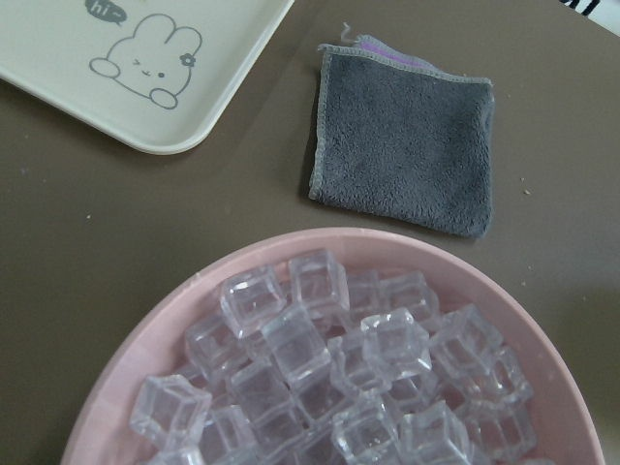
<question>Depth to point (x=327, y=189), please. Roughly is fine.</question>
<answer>28 cm</answer>
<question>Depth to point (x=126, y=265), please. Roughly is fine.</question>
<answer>25 cm</answer>
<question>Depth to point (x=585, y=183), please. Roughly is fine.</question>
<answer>34 cm</answer>
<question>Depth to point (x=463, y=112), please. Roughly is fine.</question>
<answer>32 cm</answer>
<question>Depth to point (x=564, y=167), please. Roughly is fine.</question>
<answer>34 cm</answer>
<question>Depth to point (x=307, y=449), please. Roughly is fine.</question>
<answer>19 cm</answer>
